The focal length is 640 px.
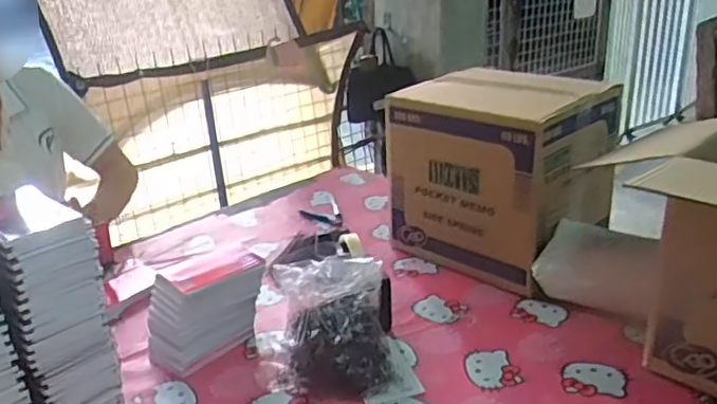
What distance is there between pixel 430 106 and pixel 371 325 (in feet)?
1.329

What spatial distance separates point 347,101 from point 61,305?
193.6 centimetres

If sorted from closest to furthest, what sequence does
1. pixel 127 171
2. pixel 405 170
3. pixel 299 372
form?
pixel 299 372 → pixel 405 170 → pixel 127 171

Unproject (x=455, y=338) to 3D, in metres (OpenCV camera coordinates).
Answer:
(0.144, 0.204, 0.956)

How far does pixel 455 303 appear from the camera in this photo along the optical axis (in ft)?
3.422

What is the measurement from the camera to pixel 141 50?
191.0 cm

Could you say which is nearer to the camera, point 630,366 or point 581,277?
point 630,366

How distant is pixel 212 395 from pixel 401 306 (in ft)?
1.108

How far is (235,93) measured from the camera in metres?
2.119

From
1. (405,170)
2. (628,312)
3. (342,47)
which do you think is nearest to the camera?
(628,312)

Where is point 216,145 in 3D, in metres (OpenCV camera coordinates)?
(-0.467, -0.186, 2.101)

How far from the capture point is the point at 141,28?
1.922 meters

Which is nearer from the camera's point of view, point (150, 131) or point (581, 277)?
point (581, 277)

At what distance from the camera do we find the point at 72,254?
0.679 metres

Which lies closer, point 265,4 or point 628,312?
point 628,312

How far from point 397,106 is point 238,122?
114.4 cm

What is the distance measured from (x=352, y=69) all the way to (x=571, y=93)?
1.501 m

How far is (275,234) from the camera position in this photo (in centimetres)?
129.6

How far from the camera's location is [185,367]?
87.6 centimetres

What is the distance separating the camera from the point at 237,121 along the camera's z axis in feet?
7.067

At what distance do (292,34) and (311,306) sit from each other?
160.8 cm

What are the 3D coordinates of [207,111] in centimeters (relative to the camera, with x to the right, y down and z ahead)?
(-48.2, -28.9, 204.9)

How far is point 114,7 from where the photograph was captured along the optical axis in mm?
1864
